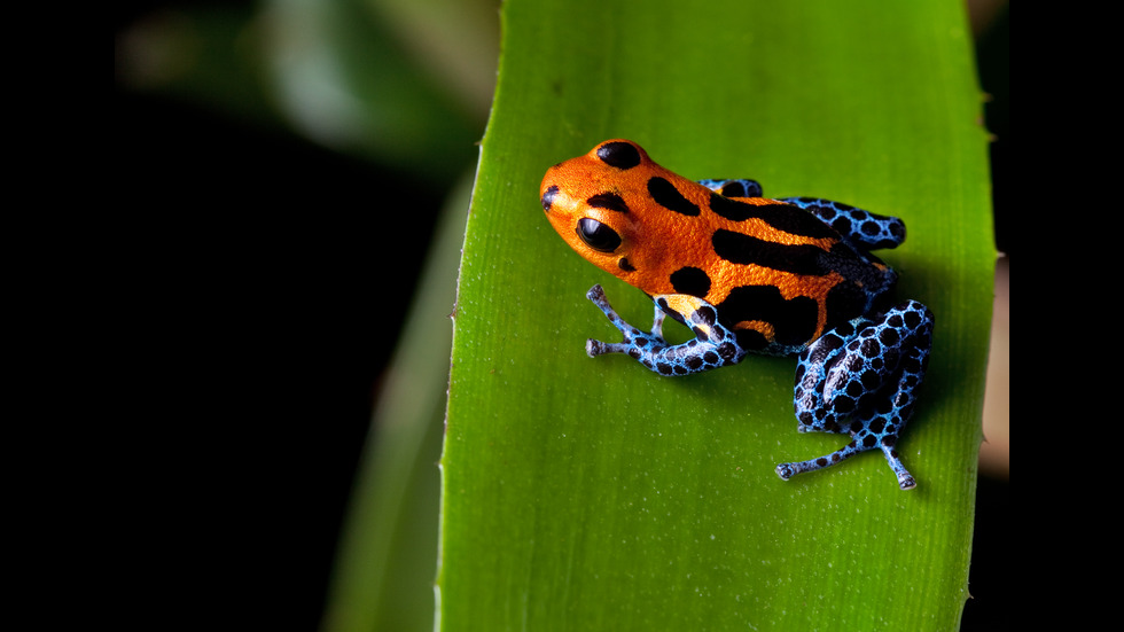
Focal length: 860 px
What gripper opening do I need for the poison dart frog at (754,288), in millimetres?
10 mm.
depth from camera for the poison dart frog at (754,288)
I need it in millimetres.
41 mm.
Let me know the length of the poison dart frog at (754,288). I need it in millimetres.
20 mm.
